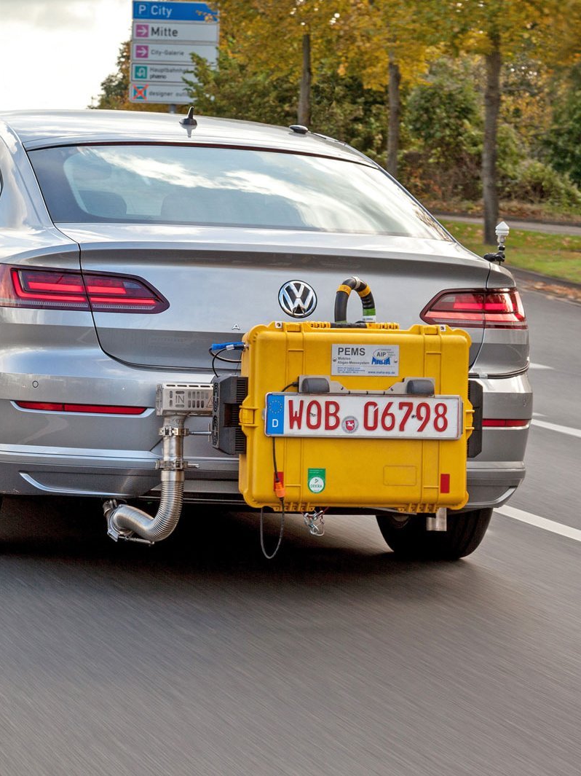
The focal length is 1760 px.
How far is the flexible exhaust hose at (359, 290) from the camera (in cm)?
554.7
